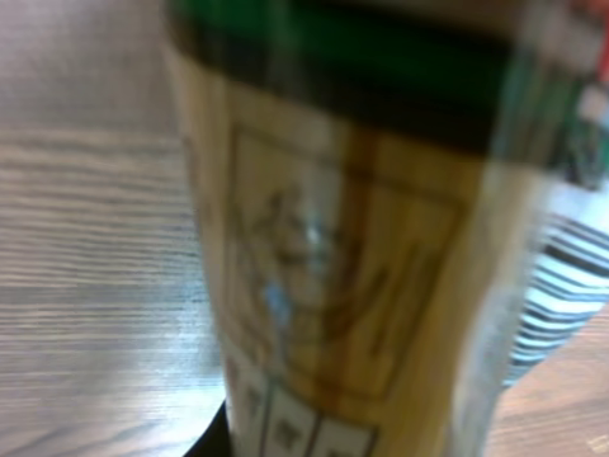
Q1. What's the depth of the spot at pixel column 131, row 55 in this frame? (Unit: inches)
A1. 6.3

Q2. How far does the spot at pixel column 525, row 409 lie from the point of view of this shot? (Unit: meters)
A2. 0.278

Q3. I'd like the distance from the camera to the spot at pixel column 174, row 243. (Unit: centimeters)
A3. 19.4

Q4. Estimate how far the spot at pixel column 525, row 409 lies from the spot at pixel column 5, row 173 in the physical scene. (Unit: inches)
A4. 13.0

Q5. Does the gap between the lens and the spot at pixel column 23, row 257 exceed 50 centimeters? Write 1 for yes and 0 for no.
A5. 0

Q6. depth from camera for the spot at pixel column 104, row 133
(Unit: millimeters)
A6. 170

